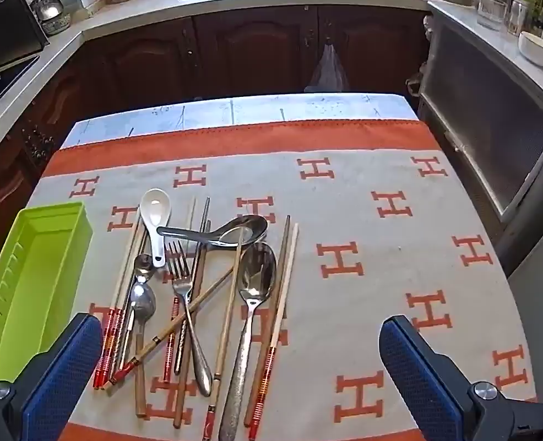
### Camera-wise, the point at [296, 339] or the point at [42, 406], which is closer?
point at [42, 406]

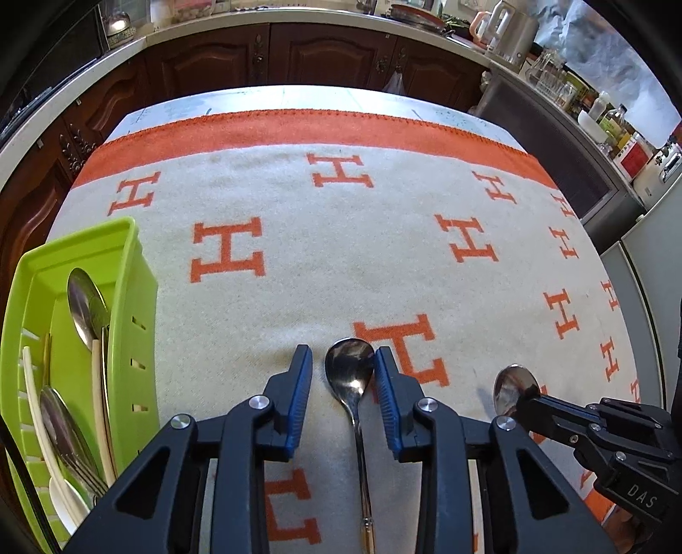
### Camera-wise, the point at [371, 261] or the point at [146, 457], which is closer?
point at [146, 457]

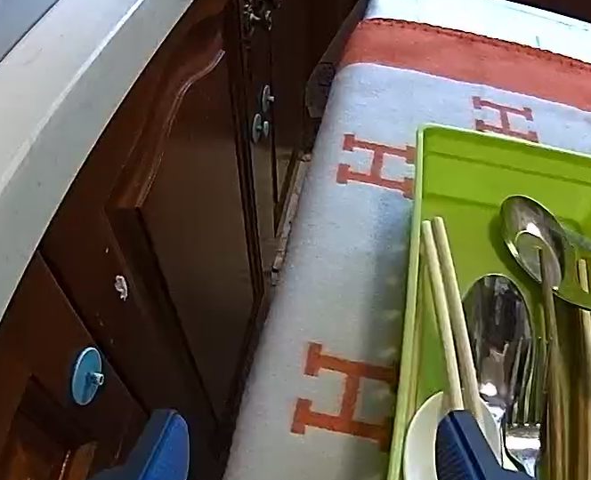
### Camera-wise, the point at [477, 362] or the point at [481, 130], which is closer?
point at [477, 362]

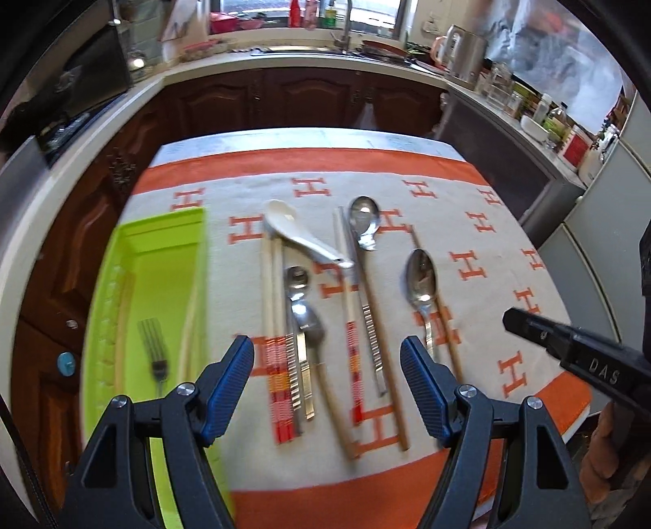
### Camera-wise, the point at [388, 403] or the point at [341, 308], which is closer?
point at [388, 403]

